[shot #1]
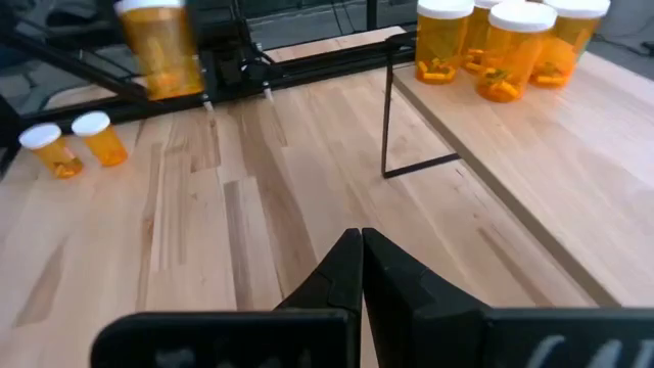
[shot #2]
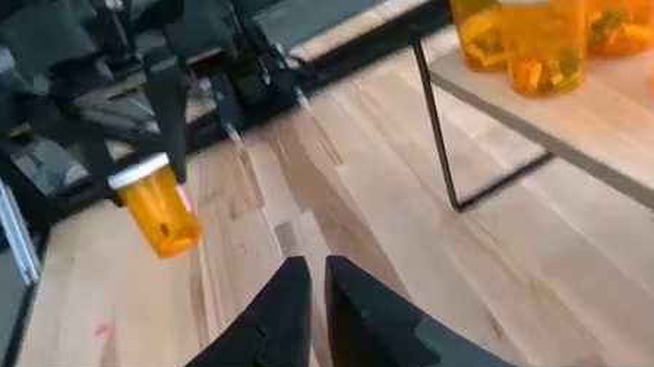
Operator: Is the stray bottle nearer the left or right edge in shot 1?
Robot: Left.
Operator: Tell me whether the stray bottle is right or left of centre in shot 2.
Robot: Left.
